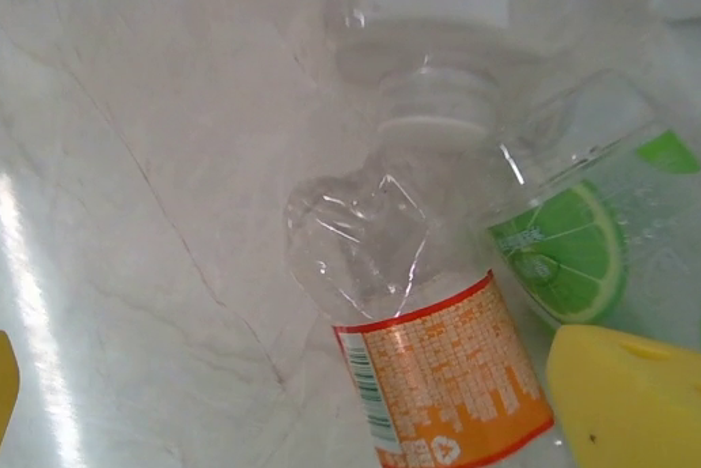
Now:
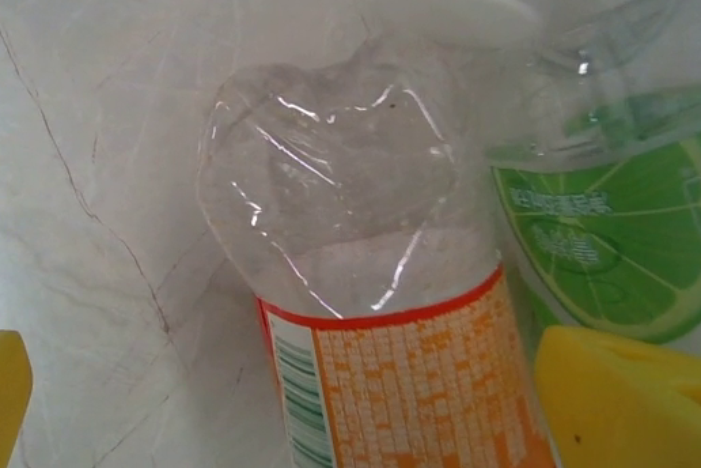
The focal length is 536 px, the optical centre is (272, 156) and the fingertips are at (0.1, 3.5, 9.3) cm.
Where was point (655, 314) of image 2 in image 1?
[591, 300]
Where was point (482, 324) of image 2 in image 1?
[467, 317]
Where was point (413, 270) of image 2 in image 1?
[416, 285]
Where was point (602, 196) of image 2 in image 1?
[537, 228]
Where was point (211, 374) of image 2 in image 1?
[316, 413]
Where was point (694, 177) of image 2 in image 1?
[587, 207]
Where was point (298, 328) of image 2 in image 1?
[354, 335]
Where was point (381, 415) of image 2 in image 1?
[411, 381]
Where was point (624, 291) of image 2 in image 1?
[569, 288]
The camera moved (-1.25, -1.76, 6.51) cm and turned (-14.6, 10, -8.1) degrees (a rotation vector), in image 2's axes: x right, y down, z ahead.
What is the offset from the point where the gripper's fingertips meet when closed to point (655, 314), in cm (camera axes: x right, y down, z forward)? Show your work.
Same point in image 1: (591, 300)
Lens distortion: small
With the camera's turn undone = (591, 300) rotated by (14.6, -10, 8.1) degrees = (454, 187)
Shift in x = 454 - 655 = -201 px
Pixels from centre = 454 - 272 = 182 px
Depth = (focal length · move right - pixels from centre · move ahead) / shift = (536 · (-1.25) - 182 · 6.51) / (-201) = (-670 - 1184.82) / (-201) = -1854.82 / (-201) = 9.2 cm
Right of the camera = (x - centre x) · depth / focal length = (655 - 272) · 9.2 / 536 = 6.6 cm
Down from the camera = (y - centre y) · depth / focal length = (314 - 156) · 9.2 / 536 = 2.7 cm
From the fingertips = (right, down, depth) - fingertips = (6.6, 2.7, 9.2) - (0.1, 3.5, 9.3) = (6.5, -0.8, -0.1) cm
If I closed now, would that point be between the fingertips? no
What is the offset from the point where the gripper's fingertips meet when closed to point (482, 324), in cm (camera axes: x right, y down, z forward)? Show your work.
Same point in image 1: (467, 317)
Lens distortion: small
With the camera's turn undone = (467, 317) rotated by (14.6, -10, 8.1) degrees = (347, 189)
Shift in x = 347 - 482 = -135 px
Pixels from centre = 347 - 272 = 75 px
Depth = (focal length · move right - pixels from centre · move ahead) / shift = (536 · (-1.25) - 75 · 6.51) / (-135) = (-670 - 488.25) / (-135) = -1158.25 / (-135) = 8.6 cm
Right of the camera = (x - centre x) · depth / focal length = (482 - 272) · 8.6 / 536 = 3.4 cm
Down from the camera = (y - centre y) · depth / focal length = (324 - 156) · 8.6 / 536 = 2.7 cm
From the fingertips = (right, down, depth) - fingertips = (3.4, 2.7, 8.6) - (0.1, 3.5, 9.3) = (3.3, -0.8, -0.7) cm
If I closed now, would that point be between the fingertips? maybe
